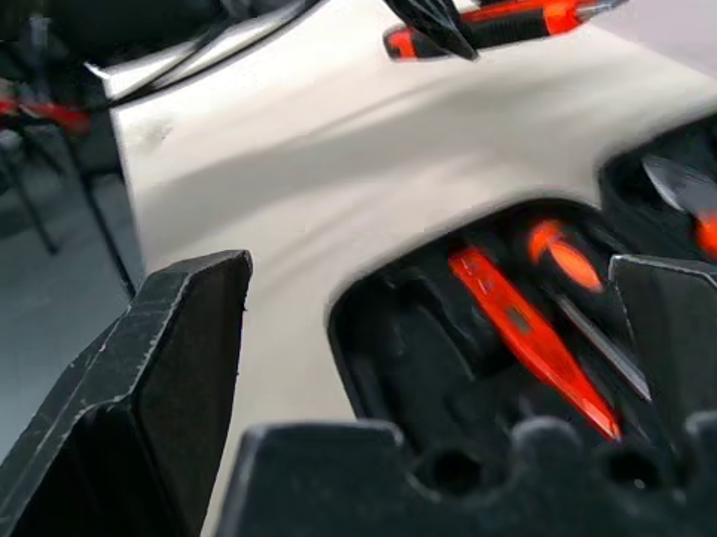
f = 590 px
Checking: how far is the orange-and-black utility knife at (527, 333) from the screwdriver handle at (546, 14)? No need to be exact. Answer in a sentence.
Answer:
The straight-line distance between the orange-and-black utility knife at (527, 333) and the screwdriver handle at (546, 14) is 15 cm.
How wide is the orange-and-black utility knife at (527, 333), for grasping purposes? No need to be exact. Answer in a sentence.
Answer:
The orange-and-black utility knife at (527, 333) is approximately 2 cm in width.
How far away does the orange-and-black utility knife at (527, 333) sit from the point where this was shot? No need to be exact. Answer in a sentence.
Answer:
Along the camera's viewing axis, the orange-and-black utility knife at (527, 333) is 23 cm out.
